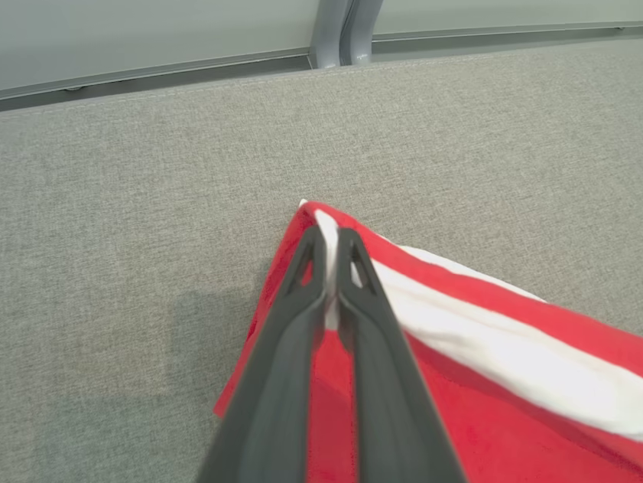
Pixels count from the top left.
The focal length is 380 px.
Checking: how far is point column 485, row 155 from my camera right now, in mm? About 264 millimeters.
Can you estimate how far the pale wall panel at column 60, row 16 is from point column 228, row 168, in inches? About 13.5 inches.
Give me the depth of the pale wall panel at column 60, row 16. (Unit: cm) About 38.0 centimeters.
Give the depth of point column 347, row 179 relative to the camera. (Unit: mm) About 237 millimeters.
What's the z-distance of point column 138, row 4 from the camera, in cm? About 39.9 centimeters.
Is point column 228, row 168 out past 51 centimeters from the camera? No.
